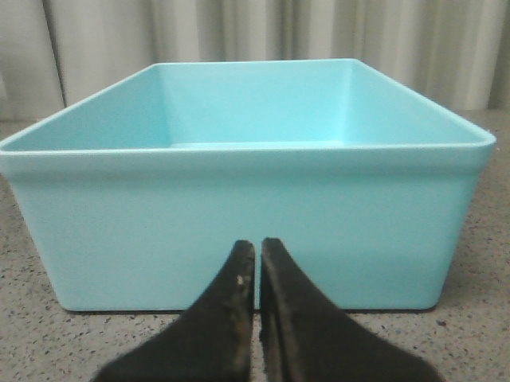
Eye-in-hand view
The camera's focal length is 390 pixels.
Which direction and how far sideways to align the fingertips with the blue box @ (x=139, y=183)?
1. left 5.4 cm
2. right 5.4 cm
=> 1
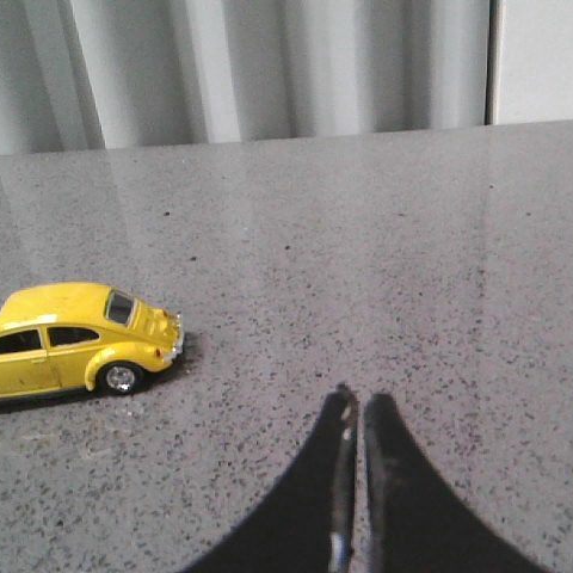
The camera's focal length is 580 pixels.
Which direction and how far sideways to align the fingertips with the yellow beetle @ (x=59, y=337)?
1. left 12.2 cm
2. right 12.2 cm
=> 1
